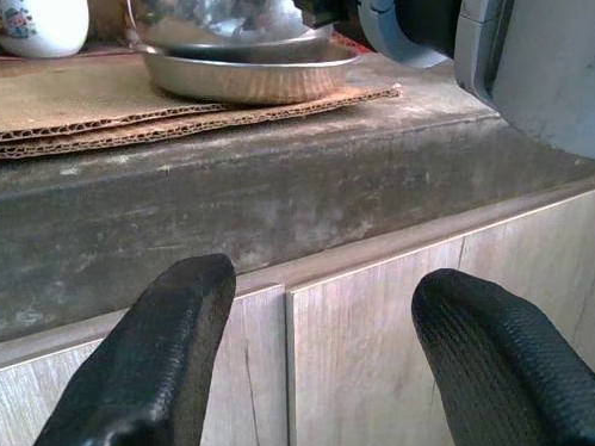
As the crow flies, the cupboard doors located at column 385, row 347 to the spot at column 168, row 285 is 32.5 cm.
The distance from the camera to the cupboard doors located at column 385, row 347 comes out to 38.0 cm.
distance from the spot at column 35, row 173 to the spot at column 385, row 236 is roughly 21.8 cm
A string stretched from the spot at column 156, row 67 to the spot at column 470, row 375 would measure 29.6 cm.
The direct distance between the spot at column 260, row 91 and the spot at column 299, row 194 works out to 7.3 cm.
